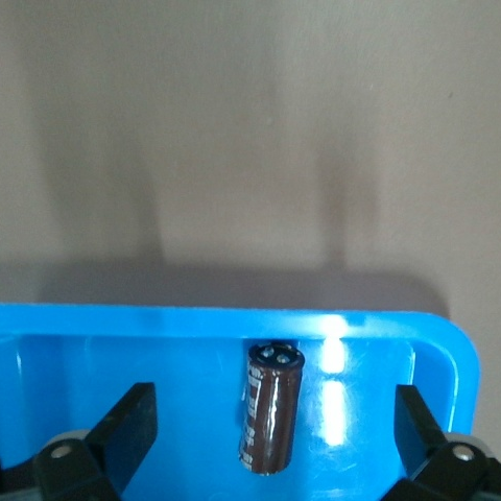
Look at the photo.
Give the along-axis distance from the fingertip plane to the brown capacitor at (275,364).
Something like 3.4 cm.
